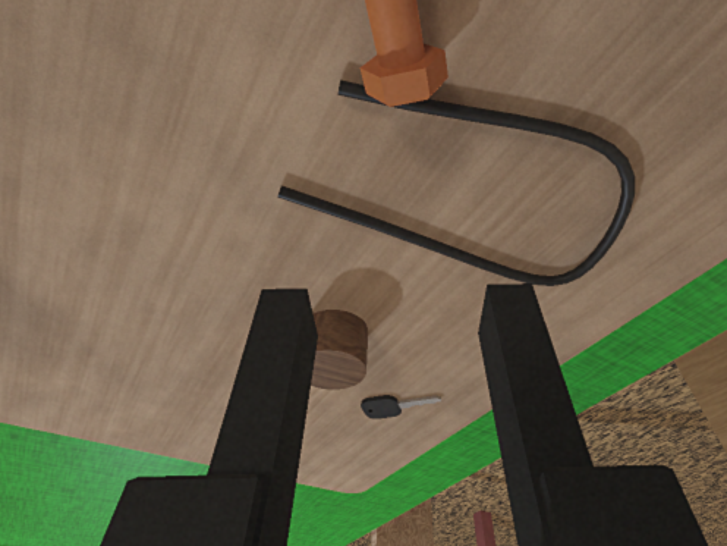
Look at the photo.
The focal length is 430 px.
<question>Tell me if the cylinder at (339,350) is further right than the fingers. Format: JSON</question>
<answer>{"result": false}</answer>
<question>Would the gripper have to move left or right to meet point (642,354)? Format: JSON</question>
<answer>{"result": "right"}</answer>
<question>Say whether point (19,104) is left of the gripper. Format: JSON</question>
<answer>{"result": true}</answer>
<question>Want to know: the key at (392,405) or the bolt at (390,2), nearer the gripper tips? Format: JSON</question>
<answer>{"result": "bolt"}</answer>
